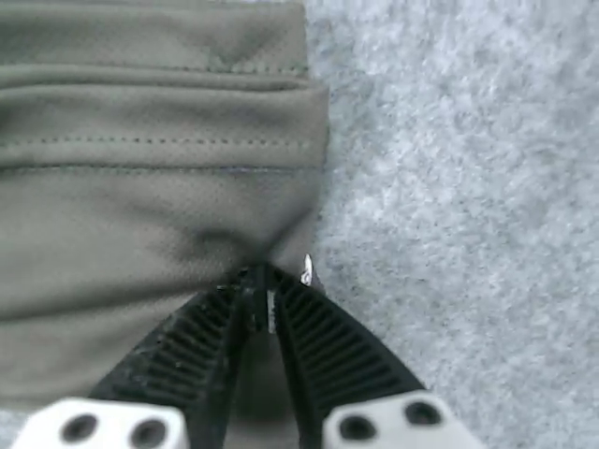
So which is further, the spot at (339, 393) or the spot at (543, 390)?
1) the spot at (543, 390)
2) the spot at (339, 393)
1
nearer the camera? the spot at (236, 80) or the spot at (564, 393)
1) the spot at (564, 393)
2) the spot at (236, 80)
2
How far from the camera would you say the spot at (523, 159) is?
1) 10.2 inches
2) 4.7 inches
3) 22.3 inches
2
I'd like the distance from the camera to the spot at (292, 333).
1) 4.0 inches
2) 1.5 inches
3) 2.4 inches
4) 6.6 inches
1
What's the distance to the spot at (382, 278) from the camera position?
1) 11.1 inches
2) 1.1 inches
3) 2.4 inches
4) 5.1 inches
4
